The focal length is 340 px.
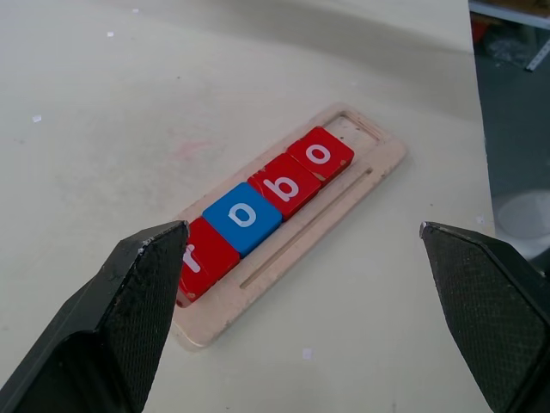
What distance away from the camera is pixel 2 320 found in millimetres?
138

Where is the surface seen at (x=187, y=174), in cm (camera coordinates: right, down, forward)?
(-4.8, -1.8, 18.5)

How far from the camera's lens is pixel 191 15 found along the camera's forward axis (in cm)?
25.5

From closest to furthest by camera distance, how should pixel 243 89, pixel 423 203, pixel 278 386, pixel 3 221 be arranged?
pixel 278 386
pixel 3 221
pixel 423 203
pixel 243 89

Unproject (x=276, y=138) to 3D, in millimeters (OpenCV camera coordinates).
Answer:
(0, -41, 204)

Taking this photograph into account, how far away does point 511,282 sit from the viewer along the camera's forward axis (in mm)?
65

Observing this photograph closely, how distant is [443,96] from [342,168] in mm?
111

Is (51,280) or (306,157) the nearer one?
(51,280)

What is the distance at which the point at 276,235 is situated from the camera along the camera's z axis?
0.169 m

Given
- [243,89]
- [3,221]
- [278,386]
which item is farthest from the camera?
[243,89]

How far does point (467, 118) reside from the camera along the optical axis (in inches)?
9.15

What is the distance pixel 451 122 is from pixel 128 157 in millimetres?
206

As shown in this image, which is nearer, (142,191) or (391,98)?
(142,191)

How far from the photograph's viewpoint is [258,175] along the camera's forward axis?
182 mm

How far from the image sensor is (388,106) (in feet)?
0.753

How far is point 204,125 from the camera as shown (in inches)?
8.02

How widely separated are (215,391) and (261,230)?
7.1 cm

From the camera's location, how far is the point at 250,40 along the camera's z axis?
248mm

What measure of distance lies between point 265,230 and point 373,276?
0.058m

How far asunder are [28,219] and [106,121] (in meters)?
0.069

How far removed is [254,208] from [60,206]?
0.096 m

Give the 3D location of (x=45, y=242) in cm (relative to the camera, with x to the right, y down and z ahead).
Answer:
(-10.7, 1.7, 15.7)

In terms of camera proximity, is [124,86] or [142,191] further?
[124,86]
